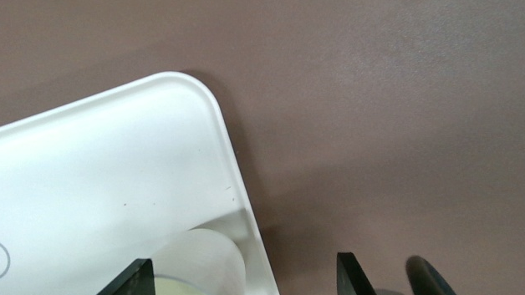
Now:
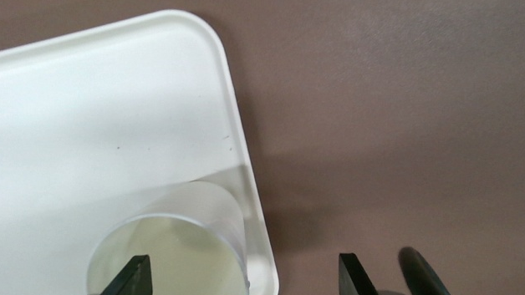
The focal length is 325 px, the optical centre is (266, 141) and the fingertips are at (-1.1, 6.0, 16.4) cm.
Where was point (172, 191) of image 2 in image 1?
[174, 240]
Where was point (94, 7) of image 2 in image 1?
[95, 74]
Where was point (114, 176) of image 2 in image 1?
[122, 230]
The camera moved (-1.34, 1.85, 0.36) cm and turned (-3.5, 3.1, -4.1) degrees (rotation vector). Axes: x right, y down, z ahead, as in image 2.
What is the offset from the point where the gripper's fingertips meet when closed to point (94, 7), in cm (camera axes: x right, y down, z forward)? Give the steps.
Same point in image 1: (95, 74)
Lens distortion: small
Without the rotation = (95, 74) rotated by (3.5, -3.1, 4.1) degrees = (75, 37)
Shift in y = 37 - 7 = 30 px
Pixels from centre = 37 - 141 = -104 px
Depth = (focal length · move down - pixels from centre · move ahead) / shift = (325 · 1.85 - (-104) · 0.36) / 30 = (601.25 - (-37.44)) / 30 = 638.69 / 30 = 21.3 cm
Right of the camera ≈ -11.4 cm
Down from the camera ≈ -8.9 cm
Offset = (right, down, depth) - fingertips = (-11.4, -8.9, 21.3) - (-1.1, 6.0, 16.4) = (-10.3, -14.9, 4.9) cm
If I closed now, would that point be between the fingertips? no
